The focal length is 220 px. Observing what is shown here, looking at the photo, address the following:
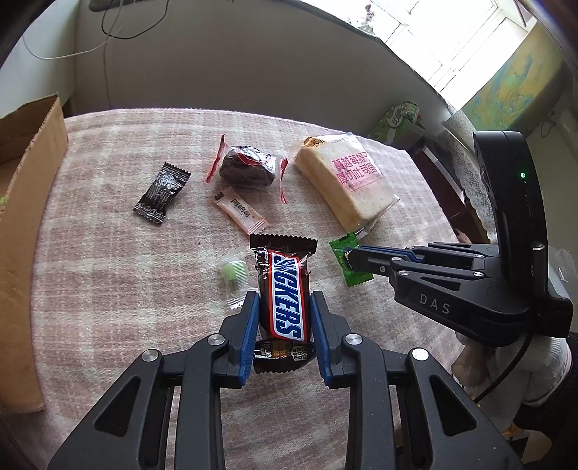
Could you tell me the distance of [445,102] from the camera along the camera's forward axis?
0.707m

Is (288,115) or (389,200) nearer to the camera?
(389,200)

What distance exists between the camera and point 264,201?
0.658ft

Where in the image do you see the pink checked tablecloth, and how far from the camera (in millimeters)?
(108, 289), 114 millimeters

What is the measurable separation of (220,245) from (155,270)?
53 mm

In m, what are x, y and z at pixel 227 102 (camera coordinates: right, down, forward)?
(-0.174, -0.418, 0.565)

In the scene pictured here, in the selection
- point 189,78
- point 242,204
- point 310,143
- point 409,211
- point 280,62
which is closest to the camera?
point 242,204

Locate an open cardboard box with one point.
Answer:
[22,217]

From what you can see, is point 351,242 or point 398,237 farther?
point 398,237

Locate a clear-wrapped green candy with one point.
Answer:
(233, 275)

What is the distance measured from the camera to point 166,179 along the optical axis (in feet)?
0.522

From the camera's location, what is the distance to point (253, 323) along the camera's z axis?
92 mm

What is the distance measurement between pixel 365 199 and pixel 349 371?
7.15 inches

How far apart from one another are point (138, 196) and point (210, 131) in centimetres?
11.3

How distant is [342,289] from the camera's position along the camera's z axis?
0.188m

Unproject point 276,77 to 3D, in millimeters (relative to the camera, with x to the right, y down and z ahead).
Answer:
(-23, -485, 534)

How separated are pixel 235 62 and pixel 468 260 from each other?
25.67 inches

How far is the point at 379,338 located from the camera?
0.179m

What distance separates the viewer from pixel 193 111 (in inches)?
8.71

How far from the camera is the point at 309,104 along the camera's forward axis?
65.9 centimetres
